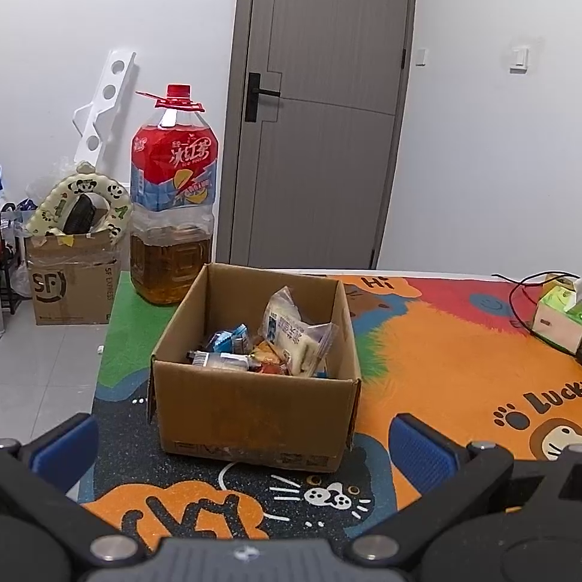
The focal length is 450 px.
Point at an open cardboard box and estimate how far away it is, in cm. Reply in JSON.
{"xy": [250, 421], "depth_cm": 33.4}
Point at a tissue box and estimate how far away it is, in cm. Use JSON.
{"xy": [567, 316], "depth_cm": 57.3}
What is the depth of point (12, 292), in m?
1.983
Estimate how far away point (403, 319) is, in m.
0.642
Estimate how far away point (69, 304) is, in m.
1.854
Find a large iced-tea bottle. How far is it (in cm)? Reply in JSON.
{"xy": [173, 199], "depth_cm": 55.2}
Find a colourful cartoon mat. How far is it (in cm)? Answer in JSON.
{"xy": [460, 367], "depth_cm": 53.3}
